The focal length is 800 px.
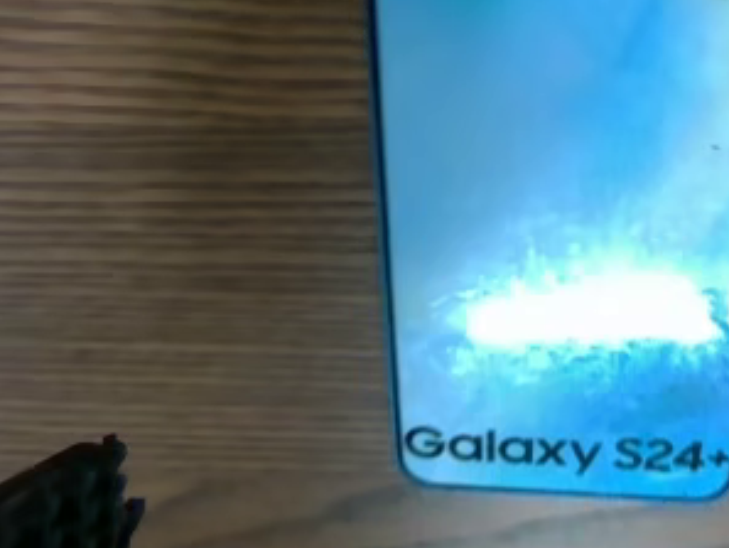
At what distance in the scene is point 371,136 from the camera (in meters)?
0.149

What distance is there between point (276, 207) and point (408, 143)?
0.039 metres

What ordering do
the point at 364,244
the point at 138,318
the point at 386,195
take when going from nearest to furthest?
the point at 386,195 → the point at 364,244 → the point at 138,318

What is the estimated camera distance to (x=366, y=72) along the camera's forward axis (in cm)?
14.8

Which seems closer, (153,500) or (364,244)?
(364,244)

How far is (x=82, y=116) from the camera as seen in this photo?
16.6 centimetres

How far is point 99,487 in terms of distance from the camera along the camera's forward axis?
93 millimetres

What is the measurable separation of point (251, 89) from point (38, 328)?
0.267 ft

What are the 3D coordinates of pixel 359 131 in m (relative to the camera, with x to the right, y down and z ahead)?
(-0.001, -0.027, 0.154)

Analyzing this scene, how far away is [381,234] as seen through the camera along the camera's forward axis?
153 mm

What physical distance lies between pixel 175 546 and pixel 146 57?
132mm

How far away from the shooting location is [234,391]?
0.195m

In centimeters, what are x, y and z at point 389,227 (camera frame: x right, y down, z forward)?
(0.5, -0.9, 15.0)

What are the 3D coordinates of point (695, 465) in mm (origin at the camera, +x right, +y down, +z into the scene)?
(70, 41, 164)

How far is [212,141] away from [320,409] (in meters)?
0.068

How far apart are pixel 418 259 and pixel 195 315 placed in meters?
0.059

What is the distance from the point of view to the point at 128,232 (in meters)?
0.178

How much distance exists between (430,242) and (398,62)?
0.034 m

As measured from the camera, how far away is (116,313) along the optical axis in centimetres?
19.1

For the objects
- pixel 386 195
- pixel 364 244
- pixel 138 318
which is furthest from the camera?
pixel 138 318

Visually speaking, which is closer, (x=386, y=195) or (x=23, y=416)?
(x=386, y=195)

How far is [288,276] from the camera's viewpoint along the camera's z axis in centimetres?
17.5
